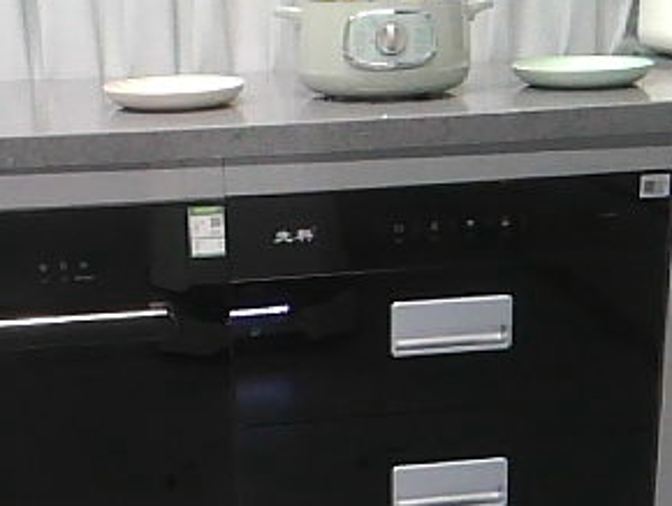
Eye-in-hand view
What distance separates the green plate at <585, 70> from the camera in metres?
1.61 meters
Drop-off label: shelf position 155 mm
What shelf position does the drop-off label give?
155 mm
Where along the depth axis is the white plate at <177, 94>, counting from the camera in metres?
1.50 meters
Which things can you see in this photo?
Two plates, a cooking pot, a counter, black cabinet-like appliances, a curtain
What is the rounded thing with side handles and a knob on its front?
It looks like an electric cooking pot.
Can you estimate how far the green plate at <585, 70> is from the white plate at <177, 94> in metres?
0.56 meters
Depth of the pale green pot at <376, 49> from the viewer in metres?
1.52 meters
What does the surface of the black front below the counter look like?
It is smooth and glossy, with faint reflections on it.
